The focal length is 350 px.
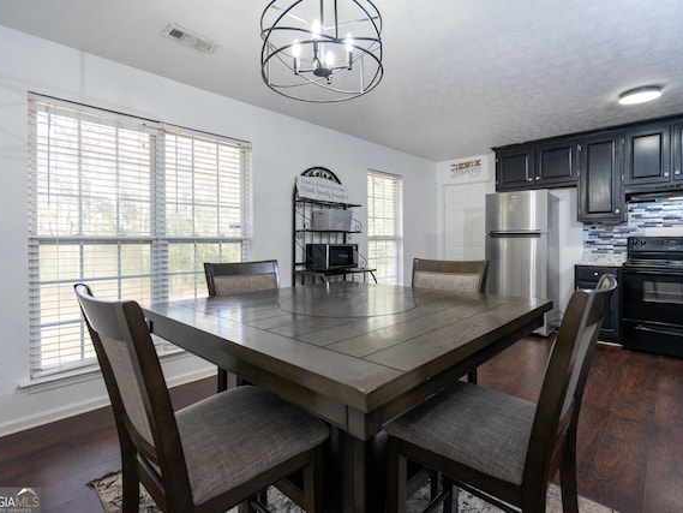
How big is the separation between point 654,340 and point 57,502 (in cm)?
471

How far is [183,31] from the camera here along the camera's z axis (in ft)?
7.16

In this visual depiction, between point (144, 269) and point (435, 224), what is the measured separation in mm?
4172

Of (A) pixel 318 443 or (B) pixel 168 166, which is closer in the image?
(A) pixel 318 443

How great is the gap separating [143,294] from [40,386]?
0.81 meters

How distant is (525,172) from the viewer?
14.6 feet

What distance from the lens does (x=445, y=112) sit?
136 inches

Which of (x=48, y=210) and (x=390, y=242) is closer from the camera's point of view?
(x=48, y=210)

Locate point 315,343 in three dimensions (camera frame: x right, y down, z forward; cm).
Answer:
(-8, 25, 104)

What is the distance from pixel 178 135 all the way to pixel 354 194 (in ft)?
6.71

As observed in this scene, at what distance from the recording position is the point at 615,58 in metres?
2.41

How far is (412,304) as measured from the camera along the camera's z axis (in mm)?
1659

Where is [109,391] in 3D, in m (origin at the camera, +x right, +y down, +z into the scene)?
(-0.74, 0.43, 1.14)

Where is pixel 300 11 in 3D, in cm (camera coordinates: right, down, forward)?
(-23, -136, 197)

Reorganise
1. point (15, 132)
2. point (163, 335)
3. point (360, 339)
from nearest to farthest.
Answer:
point (360, 339) → point (163, 335) → point (15, 132)

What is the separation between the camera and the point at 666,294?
3400 mm

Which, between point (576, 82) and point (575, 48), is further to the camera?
point (576, 82)

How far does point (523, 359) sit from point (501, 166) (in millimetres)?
2560

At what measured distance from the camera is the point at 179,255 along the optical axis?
9.65 ft

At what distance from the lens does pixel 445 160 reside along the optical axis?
216 inches

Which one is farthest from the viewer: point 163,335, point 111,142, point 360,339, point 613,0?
point 111,142

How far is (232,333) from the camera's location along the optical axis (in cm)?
114

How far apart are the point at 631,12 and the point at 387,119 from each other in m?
2.08
